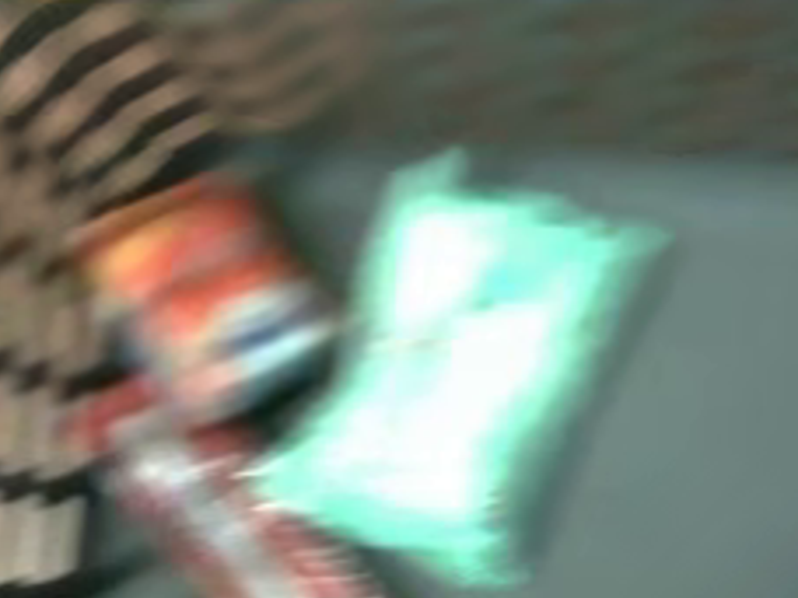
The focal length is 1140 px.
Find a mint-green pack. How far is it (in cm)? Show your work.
Position in the image: (502, 271)
Edge pixels: (381, 547), (530, 192)
Size in the image = sqrt((530 - 381)^2 + (547 - 192)^2) = 385 px
True size ≈ 12.9 cm
Distance from the camera = focal length * true size / size in the image = 1140 * 12.9 / 385 = 38.2 cm
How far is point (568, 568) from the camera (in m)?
0.375
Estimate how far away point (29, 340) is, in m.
0.347
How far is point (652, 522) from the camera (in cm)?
37.3
